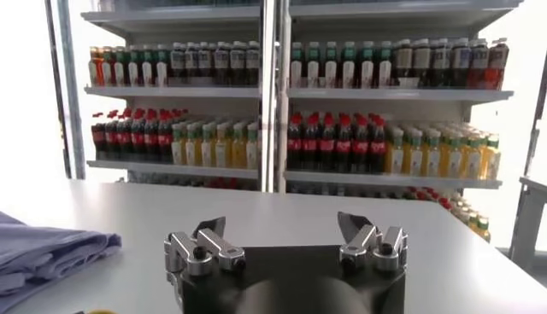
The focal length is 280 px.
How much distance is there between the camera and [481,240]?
20.06 inches

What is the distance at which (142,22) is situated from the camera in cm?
134.0

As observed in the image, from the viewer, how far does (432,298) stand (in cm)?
36.3

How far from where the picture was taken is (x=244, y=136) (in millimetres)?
1284

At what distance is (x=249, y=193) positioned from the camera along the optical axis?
733mm

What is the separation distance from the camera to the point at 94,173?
2135 millimetres

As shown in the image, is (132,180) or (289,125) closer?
(289,125)

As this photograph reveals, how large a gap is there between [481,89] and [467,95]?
0.08 m

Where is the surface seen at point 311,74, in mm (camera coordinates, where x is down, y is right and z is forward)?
(-362, 147, 1197)

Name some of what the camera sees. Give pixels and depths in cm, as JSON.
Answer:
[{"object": "clothes", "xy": [47, 255], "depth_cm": 37.4}]

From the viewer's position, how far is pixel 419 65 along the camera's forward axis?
3.687ft

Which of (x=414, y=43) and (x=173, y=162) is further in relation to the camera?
(x=173, y=162)

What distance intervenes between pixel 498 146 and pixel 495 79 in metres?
0.26

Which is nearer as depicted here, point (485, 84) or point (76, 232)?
point (76, 232)

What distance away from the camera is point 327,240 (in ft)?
1.66

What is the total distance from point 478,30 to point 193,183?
1.58 m

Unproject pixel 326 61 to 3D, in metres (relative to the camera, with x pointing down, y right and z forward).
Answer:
(-0.419, 0.208, 1.194)

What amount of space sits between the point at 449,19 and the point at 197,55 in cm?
110.1
